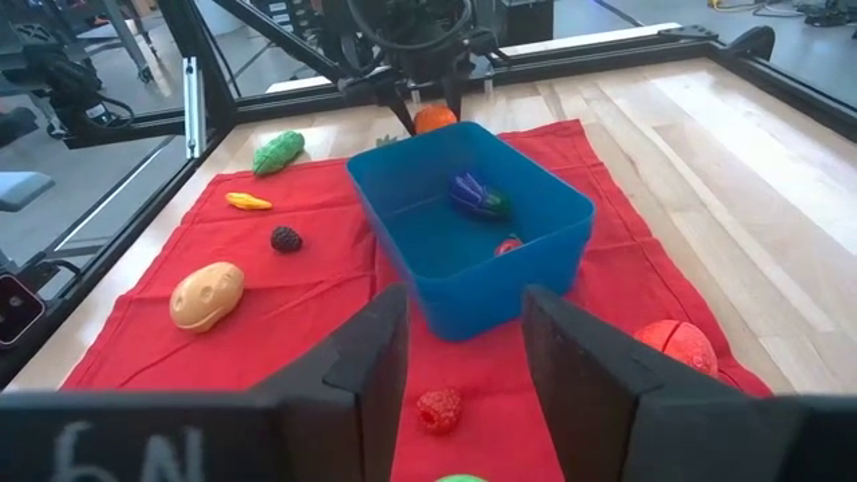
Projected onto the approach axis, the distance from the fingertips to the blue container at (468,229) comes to 27.3 cm.
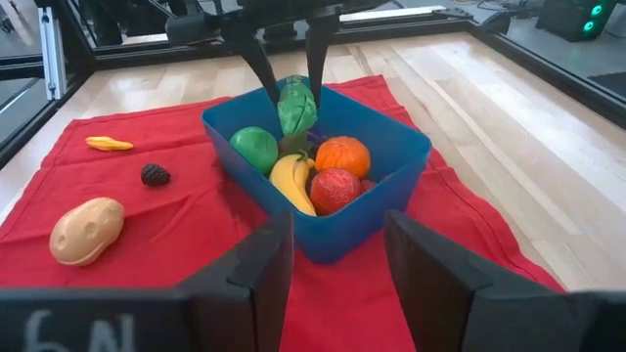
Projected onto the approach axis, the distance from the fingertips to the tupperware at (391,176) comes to 11.4 cm.
